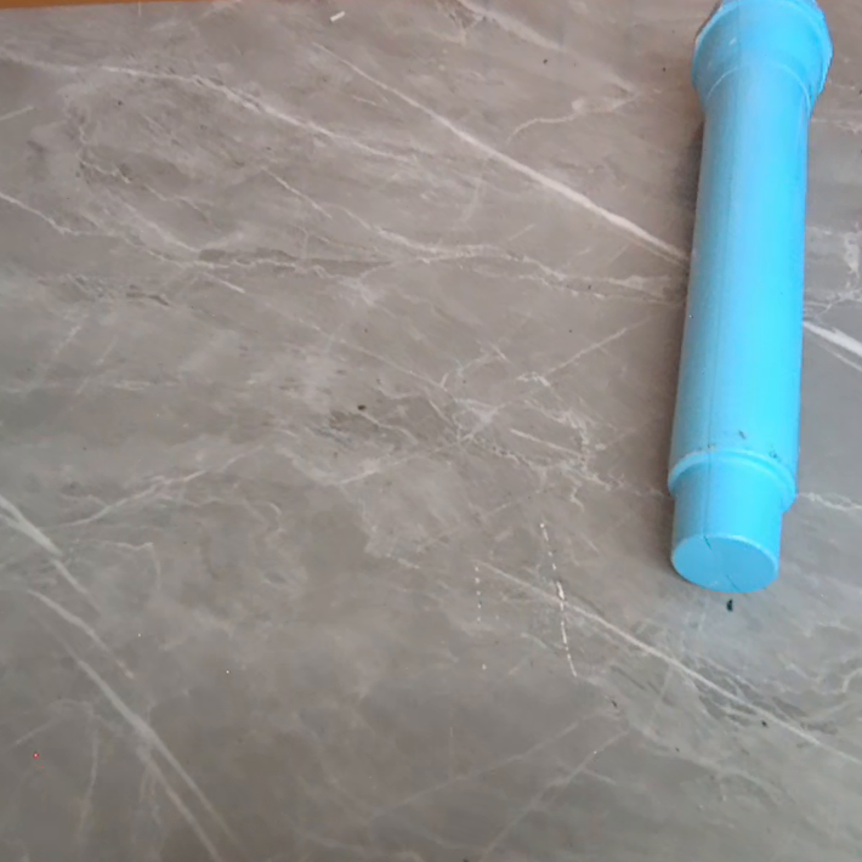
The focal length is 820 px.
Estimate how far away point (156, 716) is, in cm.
18.3
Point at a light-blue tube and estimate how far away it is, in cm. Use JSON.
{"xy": [764, 46], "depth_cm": 27.6}
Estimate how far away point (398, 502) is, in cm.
21.8
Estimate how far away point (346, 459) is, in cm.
22.5
